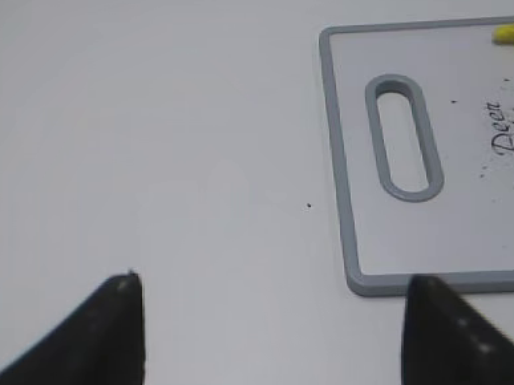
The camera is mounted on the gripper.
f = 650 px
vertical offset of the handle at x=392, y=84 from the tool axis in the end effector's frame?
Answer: down by 1.8in
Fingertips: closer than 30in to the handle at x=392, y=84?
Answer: yes
